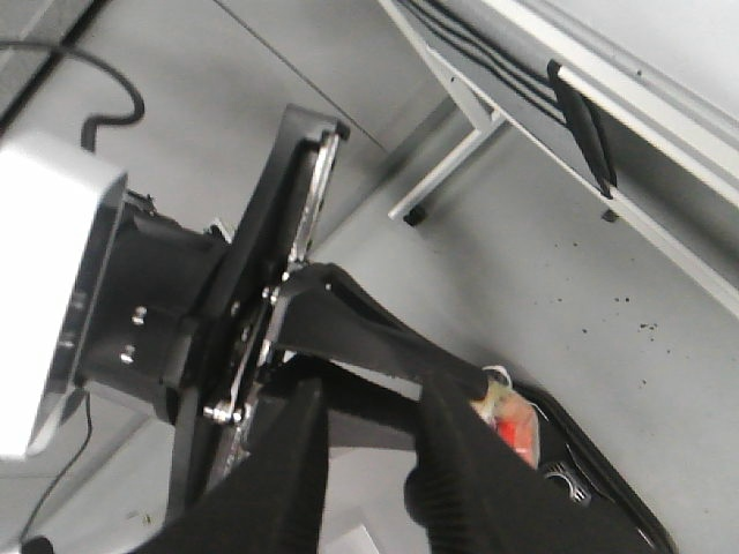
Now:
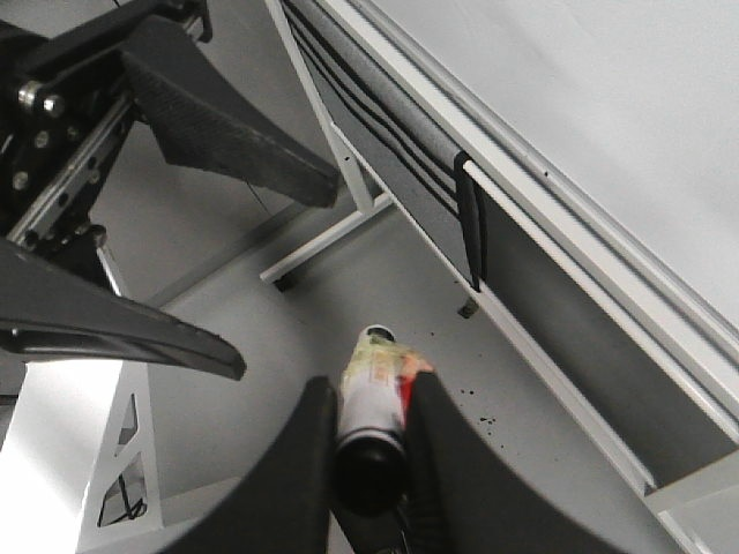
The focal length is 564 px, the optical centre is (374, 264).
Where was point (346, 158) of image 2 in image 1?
[452, 79]
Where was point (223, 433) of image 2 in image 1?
hidden
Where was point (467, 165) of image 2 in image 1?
[561, 72]
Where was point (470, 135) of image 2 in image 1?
[555, 42]
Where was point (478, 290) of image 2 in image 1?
[610, 196]
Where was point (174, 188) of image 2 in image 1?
hidden
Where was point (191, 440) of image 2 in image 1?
hidden
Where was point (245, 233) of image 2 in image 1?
[369, 175]
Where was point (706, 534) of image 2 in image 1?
out of view
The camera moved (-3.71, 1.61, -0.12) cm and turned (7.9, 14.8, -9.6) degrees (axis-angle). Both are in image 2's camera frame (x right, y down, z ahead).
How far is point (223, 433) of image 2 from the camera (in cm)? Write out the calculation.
Same point in image 1: hidden, so can't triangulate
Depth by eye ≈ 124.6 cm
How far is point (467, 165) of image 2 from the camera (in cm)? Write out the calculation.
Same point in image 1: (561, 72)
Lens distortion: small
Corrected for the turn = (561, 72) rotated by (-7.9, -14.8, 9.6) degrees = (426, 182)
Parallax in x = 426 - 467 = -41 px
Pixels from centre = 426 - 374 = 52 px
Depth = (focal length · move right - pixels from centre · move ahead) / parallax = (564 · (-3.71) - 52 · (-0.12)) / (-41) = (-2092.44 - (-6.24)) / (-41) = -2086.2 / (-41) = 50.9 cm
